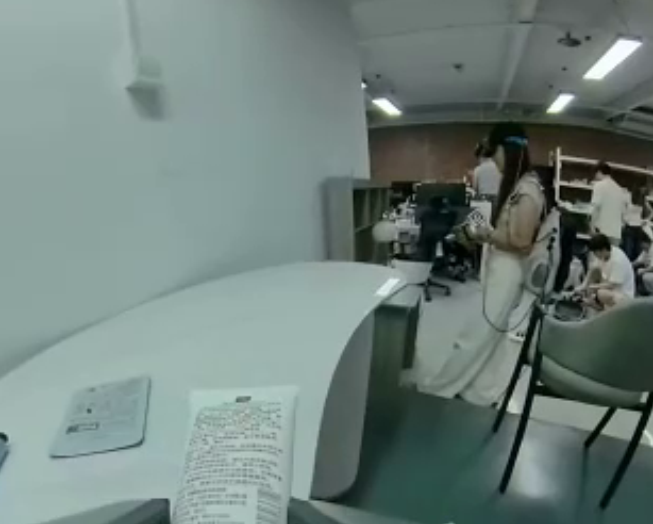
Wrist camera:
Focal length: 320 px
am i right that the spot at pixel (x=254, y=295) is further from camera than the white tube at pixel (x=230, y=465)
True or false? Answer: True
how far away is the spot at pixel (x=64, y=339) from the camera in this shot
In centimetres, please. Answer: 50.9 cm
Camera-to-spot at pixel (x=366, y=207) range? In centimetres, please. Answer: 192.8 cm
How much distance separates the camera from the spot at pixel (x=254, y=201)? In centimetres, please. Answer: 117.0 cm
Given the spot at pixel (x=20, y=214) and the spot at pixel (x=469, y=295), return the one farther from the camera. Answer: The spot at pixel (x=469, y=295)
